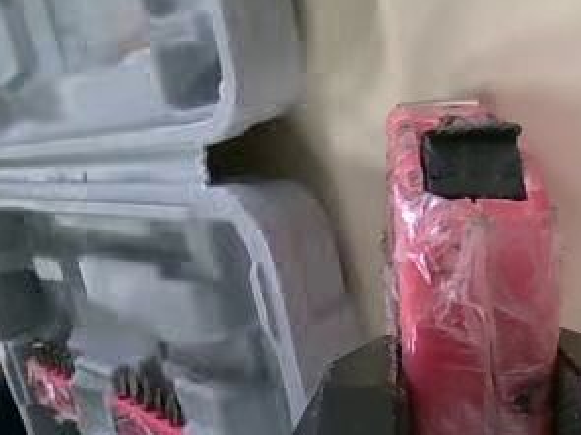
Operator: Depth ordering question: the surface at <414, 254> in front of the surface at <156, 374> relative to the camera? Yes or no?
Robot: yes
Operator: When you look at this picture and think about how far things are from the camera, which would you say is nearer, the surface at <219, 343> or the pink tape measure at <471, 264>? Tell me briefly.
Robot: Looks like the pink tape measure at <471, 264>.
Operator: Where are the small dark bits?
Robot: in the open grey case
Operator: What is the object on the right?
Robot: It looks like a pink tape measure with a black button, wrapped in clear plastic.
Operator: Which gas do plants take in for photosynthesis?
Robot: carbon dioxide
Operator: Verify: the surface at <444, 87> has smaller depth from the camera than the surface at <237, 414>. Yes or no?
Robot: yes
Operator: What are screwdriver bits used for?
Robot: driving screws
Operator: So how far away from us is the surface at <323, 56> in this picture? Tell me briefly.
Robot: Maybe 144 millimetres.
